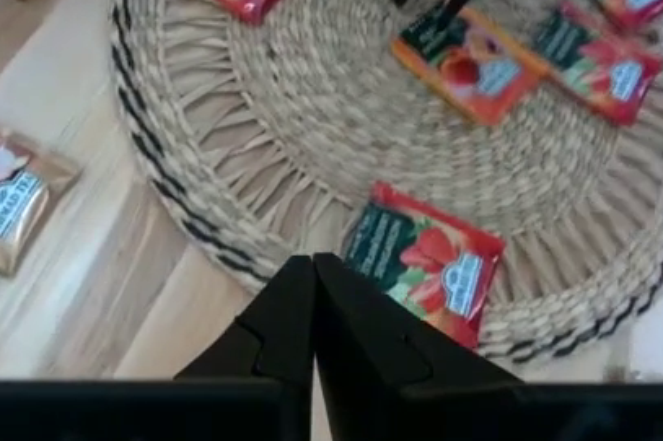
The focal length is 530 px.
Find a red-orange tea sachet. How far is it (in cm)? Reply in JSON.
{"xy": [606, 67], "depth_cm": 31.9}
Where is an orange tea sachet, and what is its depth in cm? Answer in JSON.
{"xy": [476, 67], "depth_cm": 30.9}
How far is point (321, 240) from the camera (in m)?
0.270
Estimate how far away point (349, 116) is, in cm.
29.5
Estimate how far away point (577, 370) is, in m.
0.273
